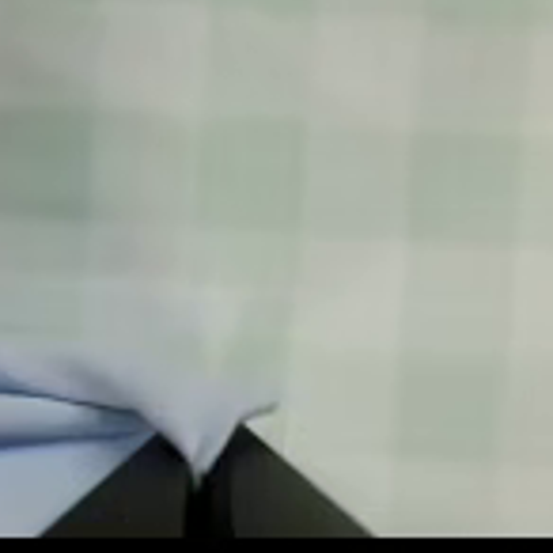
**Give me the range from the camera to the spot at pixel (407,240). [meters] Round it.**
0.33 meters.

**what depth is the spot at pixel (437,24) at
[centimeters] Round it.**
33 centimeters.

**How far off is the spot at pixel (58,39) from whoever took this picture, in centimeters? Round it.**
33 centimeters.

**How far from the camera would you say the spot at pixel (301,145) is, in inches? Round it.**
13 inches.

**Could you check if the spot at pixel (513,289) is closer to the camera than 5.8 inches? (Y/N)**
N.

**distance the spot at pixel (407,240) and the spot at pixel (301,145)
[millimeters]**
54 millimeters.

